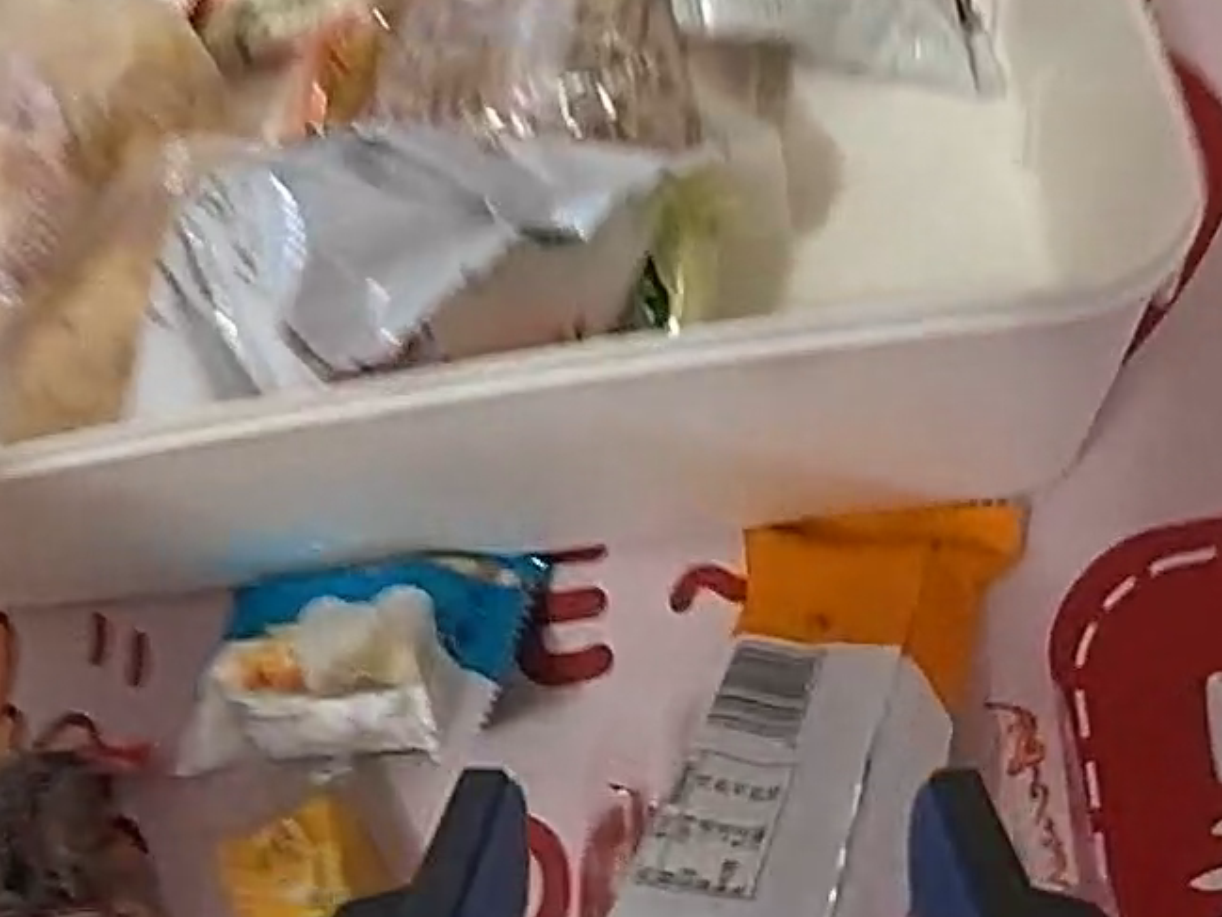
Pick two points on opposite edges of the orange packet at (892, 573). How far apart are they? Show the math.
Physical span ≈ 4.5 cm
Edge pixels: (762, 525), (986, 608)
Span in the image = √((986 - 762)² + (608 - 525)²) = 239 px
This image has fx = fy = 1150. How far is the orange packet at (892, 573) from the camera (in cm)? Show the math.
Distance = focal length · physical span / span in the image = 1150 · 4.5 / 239 = 21.7 cm
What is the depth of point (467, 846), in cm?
10.2
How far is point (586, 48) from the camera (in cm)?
22.0
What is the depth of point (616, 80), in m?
0.217
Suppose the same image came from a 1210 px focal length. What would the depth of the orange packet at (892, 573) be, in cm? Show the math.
Distance = focal length · physical span / span in the image = 1210 · 4.5 / 239 = 22.8 cm
